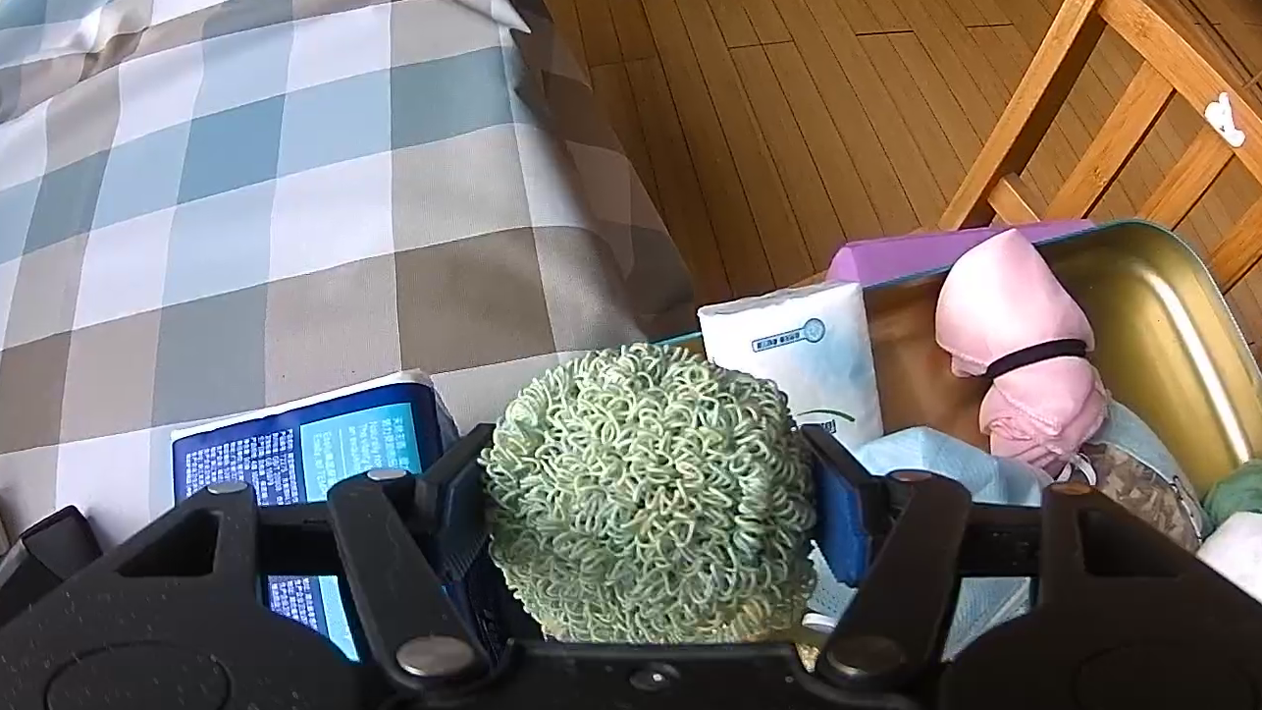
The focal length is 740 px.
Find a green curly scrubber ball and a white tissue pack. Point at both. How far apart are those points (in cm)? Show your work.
Green curly scrubber ball: at (649, 494), depth ≈ 11.1 cm
White tissue pack: at (796, 356), depth ≈ 22.0 cm
Offset in the image plane ≈ 4.5 cm
Depth offset = 22.0 - 11.1 = 10.9 cm
Total distance = √(offset in the image plane² + depth offset²) = √(4.5² + 10.9²) = 11.8 cm
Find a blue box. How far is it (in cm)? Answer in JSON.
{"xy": [305, 445], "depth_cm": 19.8}
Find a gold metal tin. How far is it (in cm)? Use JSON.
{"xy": [1169, 317], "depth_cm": 27.2}
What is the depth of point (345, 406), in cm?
20.6
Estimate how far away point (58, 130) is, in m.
0.345
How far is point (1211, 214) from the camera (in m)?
0.788
